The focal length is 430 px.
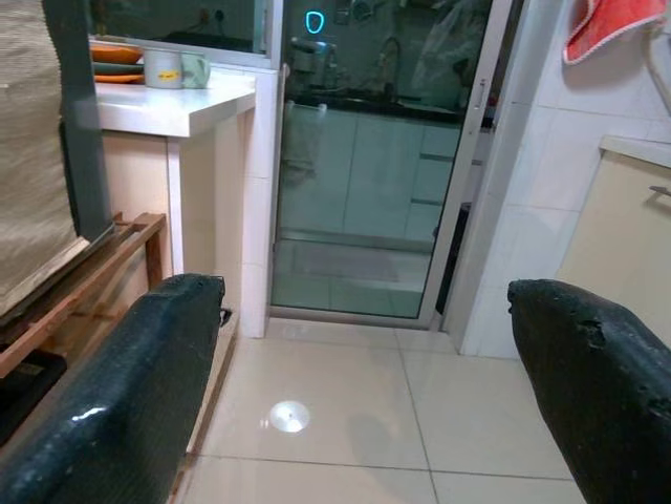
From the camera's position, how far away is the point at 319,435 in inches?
39.85

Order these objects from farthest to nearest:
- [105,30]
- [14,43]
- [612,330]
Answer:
[105,30]
[14,43]
[612,330]

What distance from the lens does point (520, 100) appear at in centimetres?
110.2

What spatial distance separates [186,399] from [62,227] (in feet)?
1.39

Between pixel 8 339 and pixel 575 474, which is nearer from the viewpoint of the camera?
pixel 575 474

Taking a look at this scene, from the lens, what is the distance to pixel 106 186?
0.52m

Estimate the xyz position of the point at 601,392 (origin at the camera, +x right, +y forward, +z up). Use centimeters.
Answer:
(4.4, 6.9, -2.4)

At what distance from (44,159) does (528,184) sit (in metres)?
1.08

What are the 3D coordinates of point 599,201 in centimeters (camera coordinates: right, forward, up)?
(68.6, 108.9, 12.0)

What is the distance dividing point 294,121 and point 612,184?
85.6 cm

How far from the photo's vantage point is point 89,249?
486mm

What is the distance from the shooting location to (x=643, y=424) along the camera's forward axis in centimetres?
6.1

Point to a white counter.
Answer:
(177, 106)

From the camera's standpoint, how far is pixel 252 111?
40.91 inches

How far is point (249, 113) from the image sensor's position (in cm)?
103.4

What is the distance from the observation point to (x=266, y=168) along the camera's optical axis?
3.603ft

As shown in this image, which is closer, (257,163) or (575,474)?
(575,474)

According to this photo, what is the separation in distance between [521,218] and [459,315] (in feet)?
1.23
